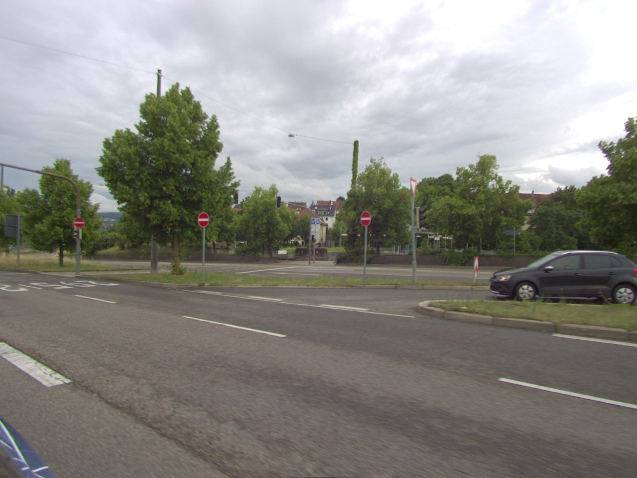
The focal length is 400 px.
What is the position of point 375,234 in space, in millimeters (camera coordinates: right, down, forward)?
(5463, -382, 37686)

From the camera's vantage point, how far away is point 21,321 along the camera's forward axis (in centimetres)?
838

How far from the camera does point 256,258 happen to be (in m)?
47.1

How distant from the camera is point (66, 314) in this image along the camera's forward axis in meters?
9.18

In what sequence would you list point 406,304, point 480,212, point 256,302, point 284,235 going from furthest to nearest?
point 284,235 → point 480,212 → point 256,302 → point 406,304

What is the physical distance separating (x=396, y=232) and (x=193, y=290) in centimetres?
2406

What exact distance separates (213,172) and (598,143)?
84.1ft

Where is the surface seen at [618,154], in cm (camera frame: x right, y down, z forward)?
(2052, -561, 2695)

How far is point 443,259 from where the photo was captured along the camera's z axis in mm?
31375

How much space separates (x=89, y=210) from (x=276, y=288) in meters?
24.6

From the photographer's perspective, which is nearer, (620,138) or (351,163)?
(620,138)

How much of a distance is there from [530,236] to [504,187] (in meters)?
4.25

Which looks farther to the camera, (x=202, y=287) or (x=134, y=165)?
(x=134, y=165)

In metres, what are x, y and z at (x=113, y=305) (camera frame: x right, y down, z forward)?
(-5.50, 1.72, 10.72)

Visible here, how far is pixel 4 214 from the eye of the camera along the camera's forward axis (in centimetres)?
4210

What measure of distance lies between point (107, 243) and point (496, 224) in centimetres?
7258

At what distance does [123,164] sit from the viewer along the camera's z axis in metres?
17.8

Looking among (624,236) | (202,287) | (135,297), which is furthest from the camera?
(624,236)

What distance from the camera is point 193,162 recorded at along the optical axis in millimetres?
19958

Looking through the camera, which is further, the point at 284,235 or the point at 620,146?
the point at 284,235

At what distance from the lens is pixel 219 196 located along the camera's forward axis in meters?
20.7

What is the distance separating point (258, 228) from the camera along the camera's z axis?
44.9 meters

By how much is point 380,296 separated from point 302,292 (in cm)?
297
